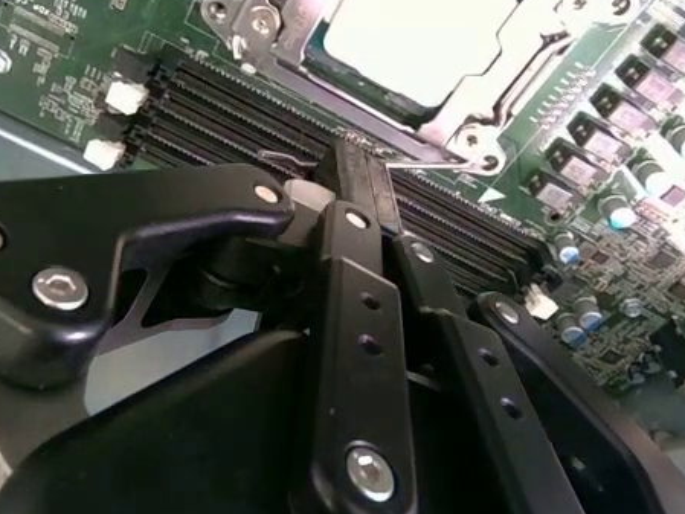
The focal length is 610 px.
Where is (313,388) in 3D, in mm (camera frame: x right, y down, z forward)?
(-4, 16, 74)

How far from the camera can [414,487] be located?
66 mm

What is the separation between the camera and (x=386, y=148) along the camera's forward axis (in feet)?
0.620

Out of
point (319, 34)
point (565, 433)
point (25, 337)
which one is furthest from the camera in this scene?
point (319, 34)

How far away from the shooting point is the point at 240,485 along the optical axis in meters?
0.064

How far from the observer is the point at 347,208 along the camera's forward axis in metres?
0.121

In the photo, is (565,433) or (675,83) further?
(675,83)

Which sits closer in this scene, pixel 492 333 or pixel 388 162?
pixel 492 333

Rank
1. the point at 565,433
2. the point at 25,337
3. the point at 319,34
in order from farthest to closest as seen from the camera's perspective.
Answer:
the point at 319,34 → the point at 565,433 → the point at 25,337

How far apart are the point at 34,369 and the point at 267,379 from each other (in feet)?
0.092

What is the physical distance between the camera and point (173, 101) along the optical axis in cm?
17.4

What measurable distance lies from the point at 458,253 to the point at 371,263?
0.359 feet

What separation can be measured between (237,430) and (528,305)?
0.510ft

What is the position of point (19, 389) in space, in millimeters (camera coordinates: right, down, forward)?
(-37, 15, 69)

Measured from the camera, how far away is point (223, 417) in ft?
0.231

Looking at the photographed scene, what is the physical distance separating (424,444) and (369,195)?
0.068m

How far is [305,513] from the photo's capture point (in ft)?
0.203

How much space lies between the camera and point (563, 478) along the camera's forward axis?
0.078 m

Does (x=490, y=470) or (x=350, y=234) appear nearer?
(x=490, y=470)

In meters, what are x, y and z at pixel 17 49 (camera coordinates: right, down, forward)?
(-0.096, -0.061, 0.169)

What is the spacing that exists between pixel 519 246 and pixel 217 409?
15.7 centimetres

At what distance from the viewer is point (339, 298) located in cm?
8.9

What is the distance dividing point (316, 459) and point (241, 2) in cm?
13.4
